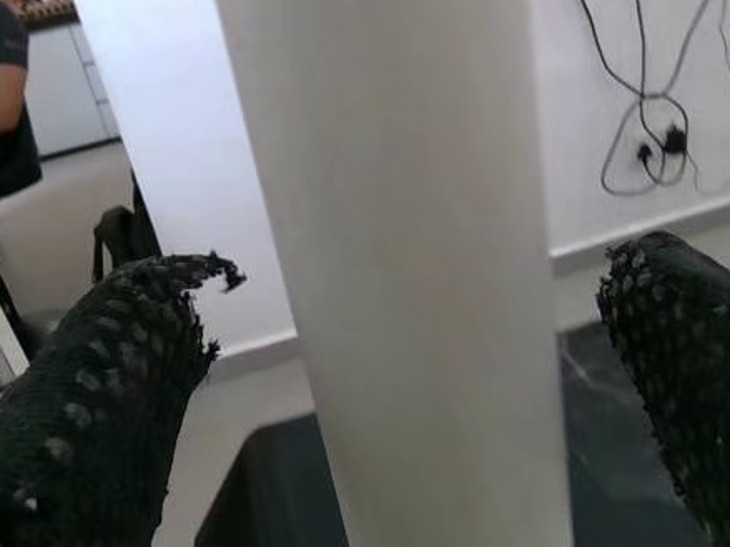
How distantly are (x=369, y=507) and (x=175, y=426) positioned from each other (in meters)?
0.029

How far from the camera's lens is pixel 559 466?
0.092m

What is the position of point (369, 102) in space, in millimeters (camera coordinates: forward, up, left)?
(63, 17, -1)

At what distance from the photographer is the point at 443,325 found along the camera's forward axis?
7.4 cm

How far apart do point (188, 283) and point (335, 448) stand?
30mm

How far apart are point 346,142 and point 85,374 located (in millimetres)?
36

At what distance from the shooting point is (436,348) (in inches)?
2.97

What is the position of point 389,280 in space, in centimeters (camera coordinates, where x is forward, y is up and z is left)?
(7.2, -0.1, -0.3)

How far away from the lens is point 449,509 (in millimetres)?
85

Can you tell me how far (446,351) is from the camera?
0.248 feet

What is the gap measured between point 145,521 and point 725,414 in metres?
0.064

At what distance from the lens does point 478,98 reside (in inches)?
2.55

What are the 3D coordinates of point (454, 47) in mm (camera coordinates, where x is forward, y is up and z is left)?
(63, 22, -9)

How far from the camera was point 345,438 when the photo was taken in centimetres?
8.8

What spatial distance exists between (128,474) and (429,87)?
0.167ft

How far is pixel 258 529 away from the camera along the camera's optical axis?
0.297 meters

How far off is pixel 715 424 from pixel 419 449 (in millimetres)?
33

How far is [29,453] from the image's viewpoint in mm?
61
